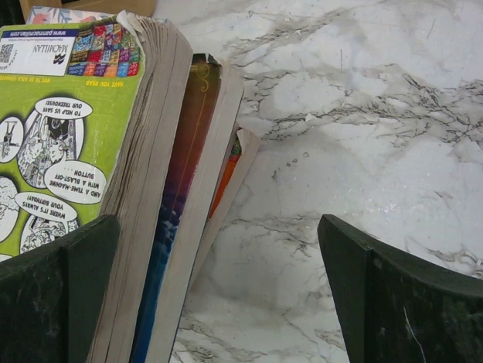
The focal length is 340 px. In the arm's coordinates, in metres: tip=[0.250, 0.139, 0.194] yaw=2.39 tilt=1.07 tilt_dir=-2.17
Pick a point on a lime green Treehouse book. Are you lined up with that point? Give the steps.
Lime green Treehouse book: pixel (66, 70)
Going straight down, the gripper lands at: (275, 229)
Gap right in the image ≈ -0.084 m
Gap up in the image ≈ 0.082 m
Image right, in the arm's axes = (cos(yaw), sin(yaw)) = (cos(2.39), sin(2.39)) = (-0.731, 0.683)
Image up, in the arm's axes = (-sin(yaw), cos(yaw)) = (-0.683, -0.731)
Move = gap right * image right + gap up * image up = -0.084 * (-0.731, 0.683) + 0.082 * (-0.683, -0.731) = (0.005, -0.117) m
Goal = tip + move = (0.250, 0.139) + (0.005, -0.117) = (0.255, 0.022) m
Length of the move = sqrt(0.005^2 + (-0.117)^2) = 0.117 m
Lined up (within 0.02 m)? 0.117 >= 0.02, so no
